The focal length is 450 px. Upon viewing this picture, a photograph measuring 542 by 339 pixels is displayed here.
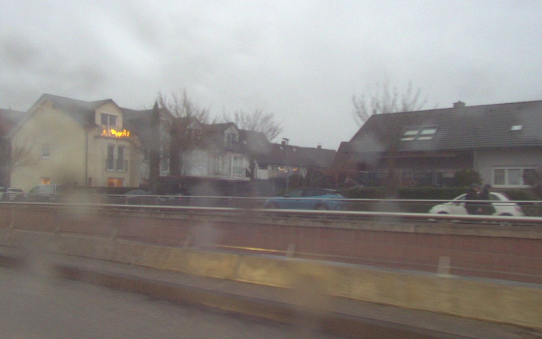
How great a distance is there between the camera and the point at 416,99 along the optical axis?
16127 mm

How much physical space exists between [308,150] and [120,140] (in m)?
45.5

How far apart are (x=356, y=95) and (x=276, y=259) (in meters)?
6.35

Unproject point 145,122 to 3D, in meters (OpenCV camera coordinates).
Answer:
(-10.87, -3.96, 38.48)

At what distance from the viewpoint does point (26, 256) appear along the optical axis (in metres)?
9.38

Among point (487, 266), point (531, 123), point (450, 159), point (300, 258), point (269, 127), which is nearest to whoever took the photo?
point (487, 266)

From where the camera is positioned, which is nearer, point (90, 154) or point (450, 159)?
point (450, 159)

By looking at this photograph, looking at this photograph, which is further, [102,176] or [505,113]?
[102,176]

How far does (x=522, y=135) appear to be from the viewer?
3114 cm

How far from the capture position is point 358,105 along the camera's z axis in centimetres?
1652

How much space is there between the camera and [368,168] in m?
38.1

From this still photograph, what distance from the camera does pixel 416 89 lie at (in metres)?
15.8

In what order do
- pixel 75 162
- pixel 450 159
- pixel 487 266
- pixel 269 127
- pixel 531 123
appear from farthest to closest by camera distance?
pixel 75 162 → pixel 450 159 → pixel 531 123 → pixel 269 127 → pixel 487 266

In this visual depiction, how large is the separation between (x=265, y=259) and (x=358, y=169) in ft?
73.0

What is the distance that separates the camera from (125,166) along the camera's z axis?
39379 millimetres

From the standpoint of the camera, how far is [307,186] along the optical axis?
1191 inches

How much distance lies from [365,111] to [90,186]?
2803 cm

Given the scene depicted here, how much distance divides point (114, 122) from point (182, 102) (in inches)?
274

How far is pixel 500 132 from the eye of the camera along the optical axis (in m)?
32.6

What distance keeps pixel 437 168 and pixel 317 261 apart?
903 inches

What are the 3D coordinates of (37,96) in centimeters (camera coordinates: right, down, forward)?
(-2060, -629, 3861)

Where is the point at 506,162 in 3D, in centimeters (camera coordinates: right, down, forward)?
(1548, -41, 3131)

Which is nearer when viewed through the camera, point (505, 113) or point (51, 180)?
point (505, 113)
